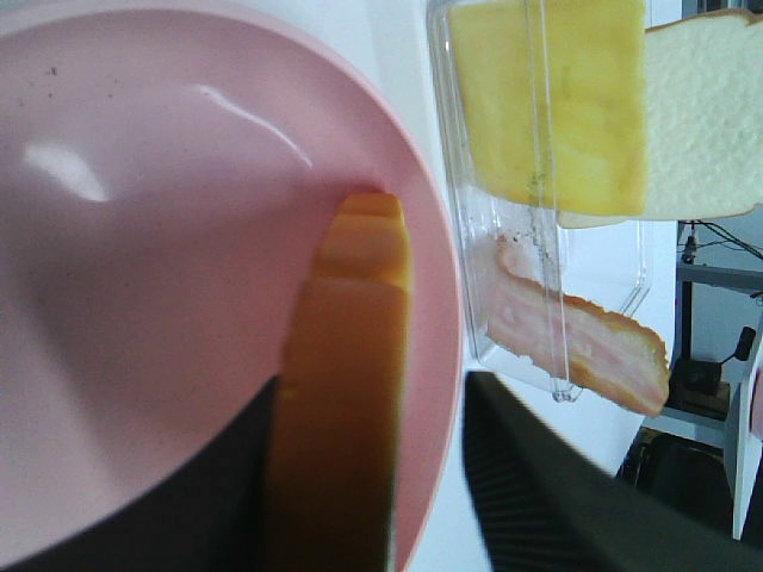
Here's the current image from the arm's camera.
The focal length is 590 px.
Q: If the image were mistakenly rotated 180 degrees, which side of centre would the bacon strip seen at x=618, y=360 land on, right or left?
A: left
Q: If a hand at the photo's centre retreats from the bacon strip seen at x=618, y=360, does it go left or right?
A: left
